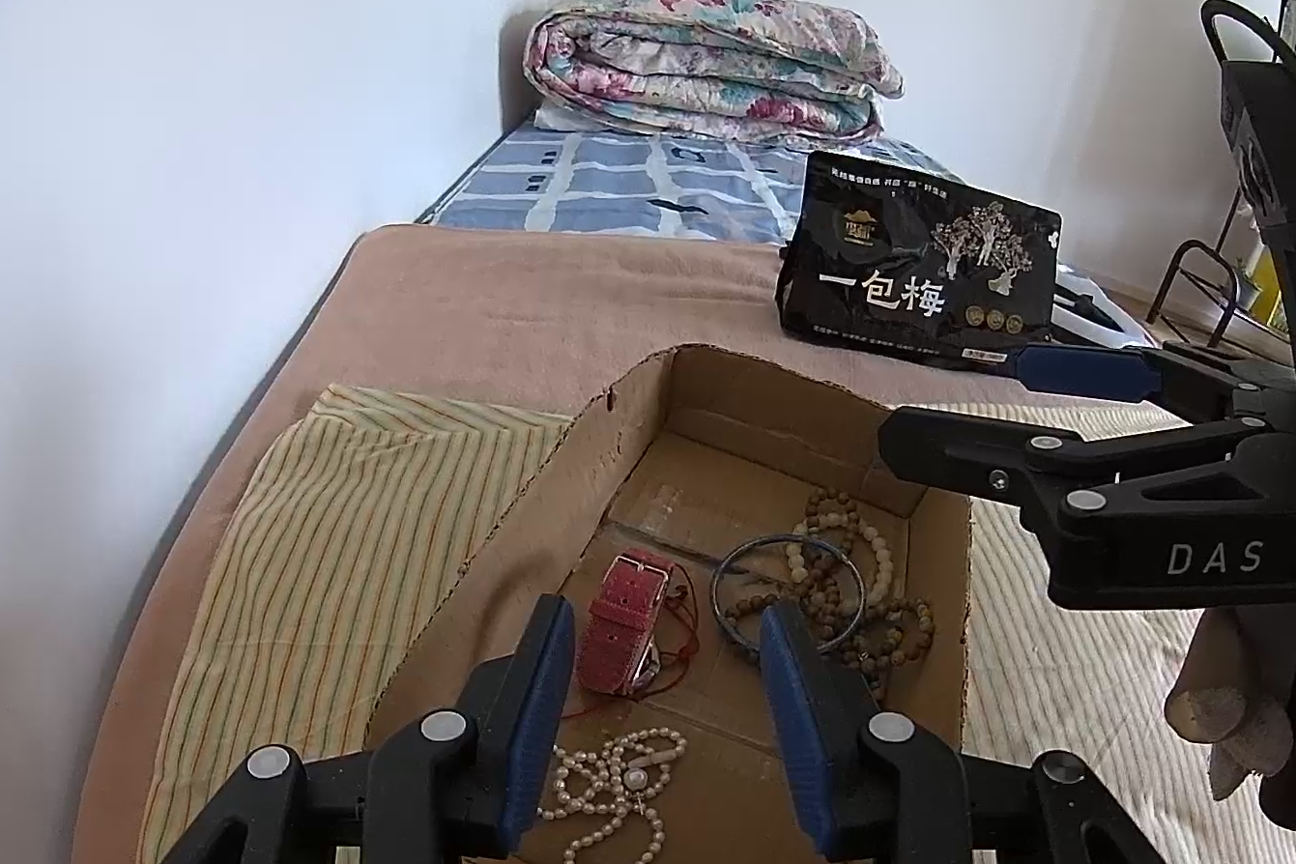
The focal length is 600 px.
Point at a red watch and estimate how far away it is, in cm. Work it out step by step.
Pixel: (615, 657)
Edges: (613, 694), (634, 549)
Apparent span = sqrt((634 - 613)^2 + (694 - 549)^2) = 147 px
Real span: about 5.2 cm
Depth = focal length * real span / apparent span = 600 * 5.2 / 147 = 21.2 cm
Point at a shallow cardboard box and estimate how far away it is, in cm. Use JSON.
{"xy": [706, 448], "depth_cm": 33.8}
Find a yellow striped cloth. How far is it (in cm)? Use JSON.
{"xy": [358, 522], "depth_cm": 27.6}
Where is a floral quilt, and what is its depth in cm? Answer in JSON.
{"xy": [722, 64], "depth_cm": 94.8}
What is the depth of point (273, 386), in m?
0.350
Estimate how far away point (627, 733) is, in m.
0.216
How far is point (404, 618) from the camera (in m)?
0.241
